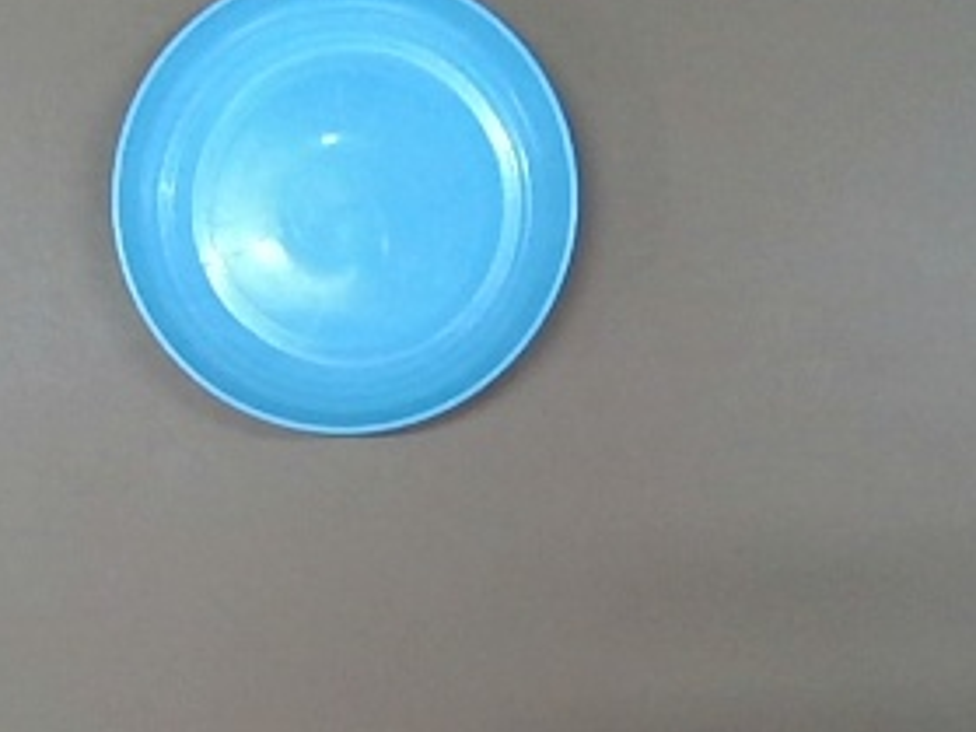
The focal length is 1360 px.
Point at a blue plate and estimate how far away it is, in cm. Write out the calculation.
Position in the image: (341, 173)
Opposite edges: (117, 197), (575, 197)
Size in pixels = 575 − 117 = 458 px
Real size ≈ 19.8 cm
Depth = focal length × real size ÷ size in pixels = 1360 × 19.8 ÷ 458 = 58.8 cm
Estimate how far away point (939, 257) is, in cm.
60.0
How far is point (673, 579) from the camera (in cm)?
61.5
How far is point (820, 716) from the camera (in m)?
0.62
